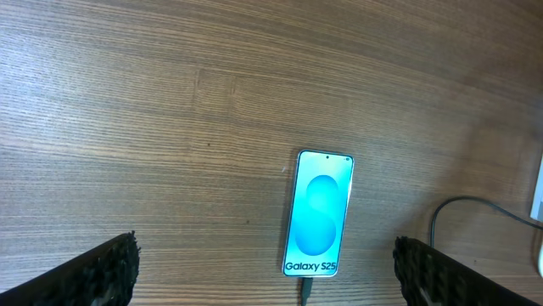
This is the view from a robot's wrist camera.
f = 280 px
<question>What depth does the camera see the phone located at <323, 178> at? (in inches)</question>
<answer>12.3 inches</answer>
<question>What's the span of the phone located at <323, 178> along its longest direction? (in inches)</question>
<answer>5.7 inches</answer>
